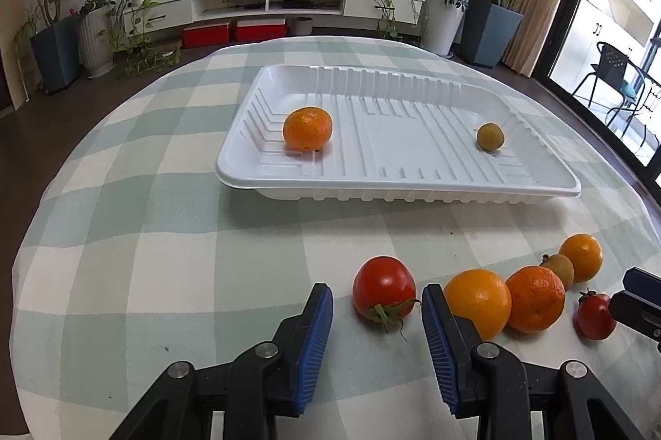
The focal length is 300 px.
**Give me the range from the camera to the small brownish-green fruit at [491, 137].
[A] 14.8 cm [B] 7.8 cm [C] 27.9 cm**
[C]

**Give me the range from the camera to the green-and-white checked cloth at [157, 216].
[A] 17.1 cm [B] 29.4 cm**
[A]

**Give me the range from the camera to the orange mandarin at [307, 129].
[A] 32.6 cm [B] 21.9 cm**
[B]

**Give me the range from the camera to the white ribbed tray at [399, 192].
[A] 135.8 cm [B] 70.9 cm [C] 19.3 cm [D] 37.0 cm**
[C]

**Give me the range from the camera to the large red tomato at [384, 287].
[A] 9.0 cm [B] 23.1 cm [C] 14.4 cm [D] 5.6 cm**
[C]

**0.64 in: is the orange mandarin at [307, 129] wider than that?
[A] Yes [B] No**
[A]

